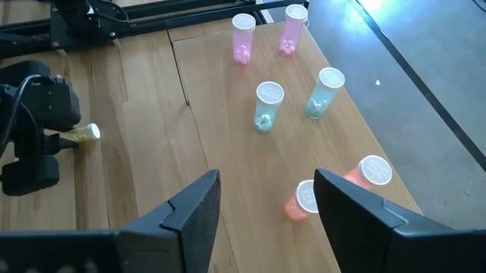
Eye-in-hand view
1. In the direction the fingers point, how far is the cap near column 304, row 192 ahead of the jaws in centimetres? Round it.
approximately 7 cm
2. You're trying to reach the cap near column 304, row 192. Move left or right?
right
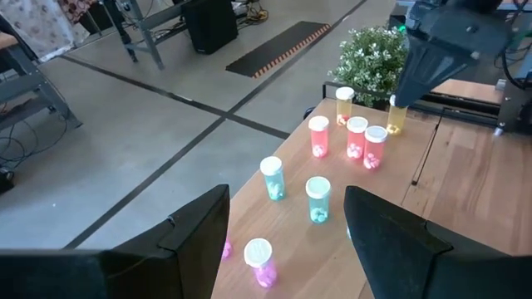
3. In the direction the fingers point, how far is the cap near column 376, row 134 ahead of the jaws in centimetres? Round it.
approximately 24 cm
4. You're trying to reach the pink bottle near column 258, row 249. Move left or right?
left
